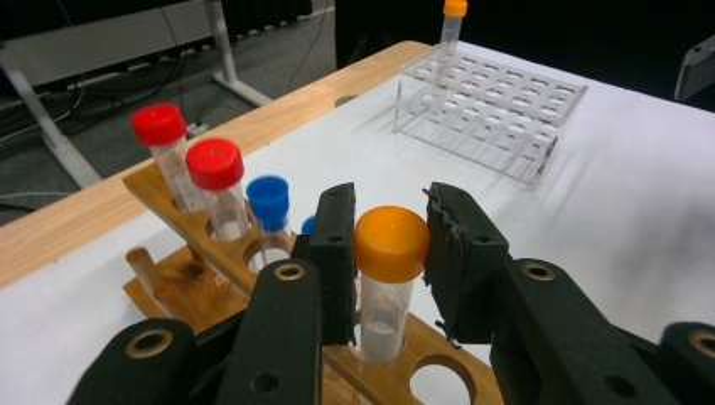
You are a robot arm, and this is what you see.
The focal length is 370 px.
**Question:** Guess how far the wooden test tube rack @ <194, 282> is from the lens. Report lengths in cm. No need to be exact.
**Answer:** 24

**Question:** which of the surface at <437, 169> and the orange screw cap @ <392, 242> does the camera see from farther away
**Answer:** surface at <437, 169>

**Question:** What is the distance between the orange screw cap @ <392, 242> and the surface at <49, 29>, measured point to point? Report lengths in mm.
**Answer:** 1984

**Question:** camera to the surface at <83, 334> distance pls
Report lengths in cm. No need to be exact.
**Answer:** 23

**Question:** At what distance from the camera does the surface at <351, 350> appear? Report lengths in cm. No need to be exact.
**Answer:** 14

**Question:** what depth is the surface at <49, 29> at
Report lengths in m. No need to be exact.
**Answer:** 1.46

